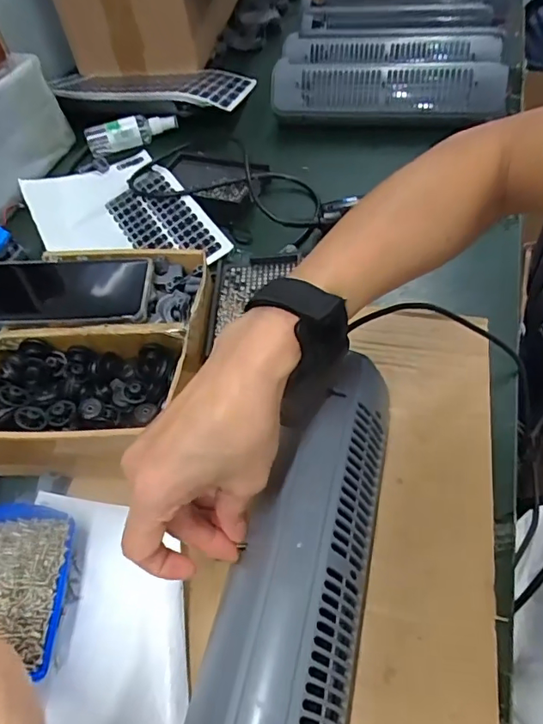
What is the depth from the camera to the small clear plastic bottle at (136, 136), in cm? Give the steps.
Edges: (87, 145), (176, 119)
Actual size across the line of sight ≈ 13.5 cm
Size in pixels = sqrt((176 - 87)^2 + (145 - 119)^2) = 93 px
Focal length ≈ 510 px
Depth = focal length * actual size / size in pixels = 510 * 13.5 / 93 = 74.0 cm
